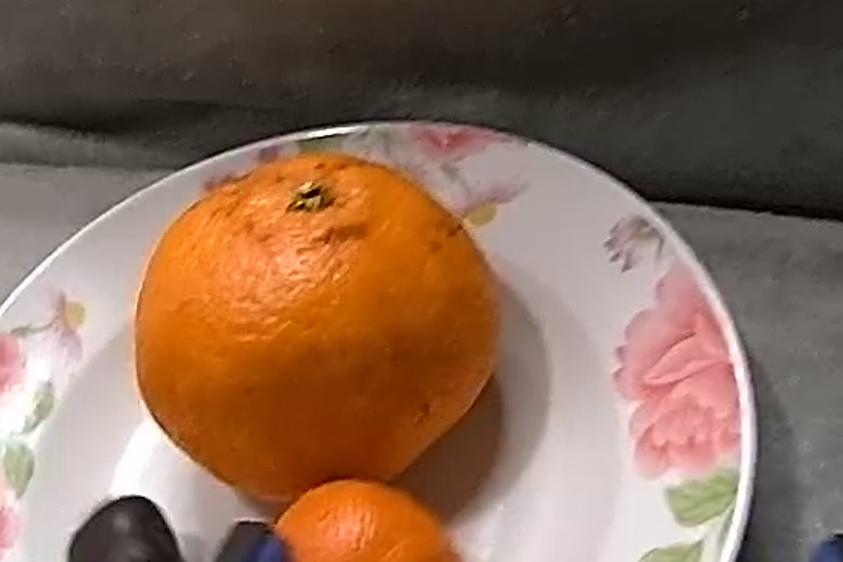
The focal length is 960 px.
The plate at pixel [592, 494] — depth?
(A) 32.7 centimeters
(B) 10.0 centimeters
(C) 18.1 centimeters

C

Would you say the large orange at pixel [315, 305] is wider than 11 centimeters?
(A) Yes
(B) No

B

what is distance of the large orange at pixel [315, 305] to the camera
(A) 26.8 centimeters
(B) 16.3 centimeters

B

